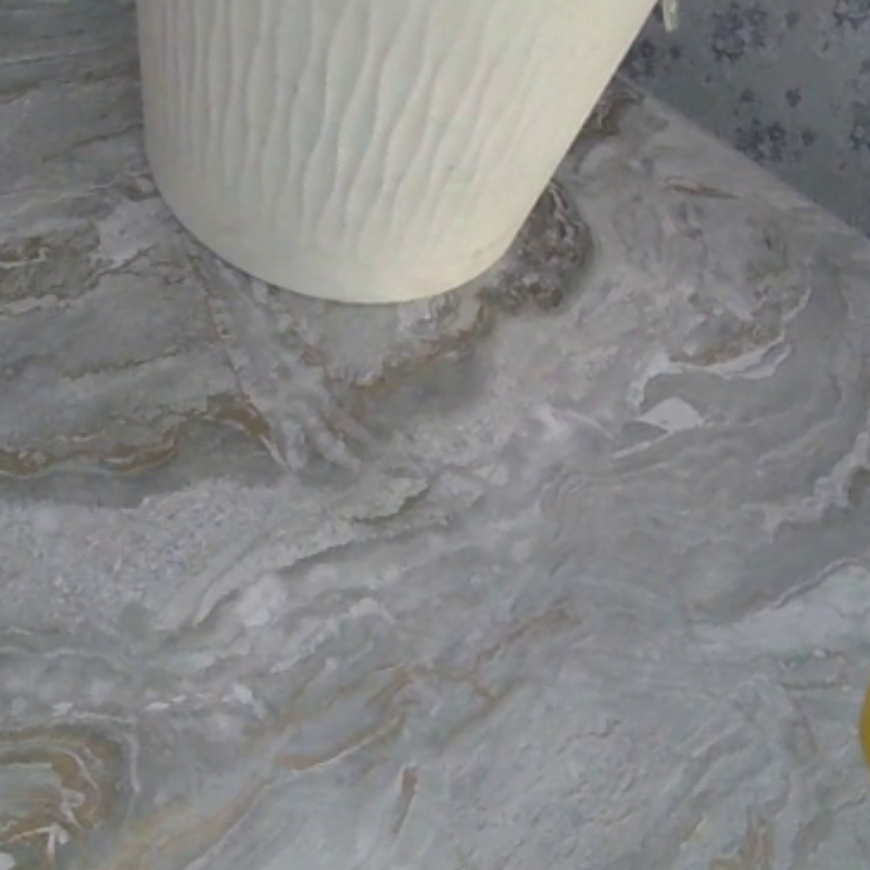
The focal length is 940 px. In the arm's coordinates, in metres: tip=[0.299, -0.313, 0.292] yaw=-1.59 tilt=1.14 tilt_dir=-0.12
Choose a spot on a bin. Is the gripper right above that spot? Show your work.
Bin: at (352, 39)
Going straight down, the gripper lands: below the picture
Offset right in the picture ~ 0.004 m
Offset up in the picture ~ 0.267 m
Picture right, in the arm's axes = (cos(yaw), sin(yaw)) = (cos(-1.59), sin(-1.59)) = (-0.019, -1.000)
Picture up, in the arm's axes = (-sin(yaw), cos(yaw)) = (1.000, -0.019)
Move = offset right * picture right + offset up * picture up = 0.004 * (-0.019, -1.000) + 0.267 * (1.000, -0.019) = (0.267, -0.009) m
Goal = tip + move = (0.299, -0.313) + (0.267, -0.009) = (0.566, -0.322) m
Length of the move = sqrt(0.267**2 + (-0.009)**2) = 0.267 m
Lined up (within 0.02 m)? 0.267 >= 0.02, so no
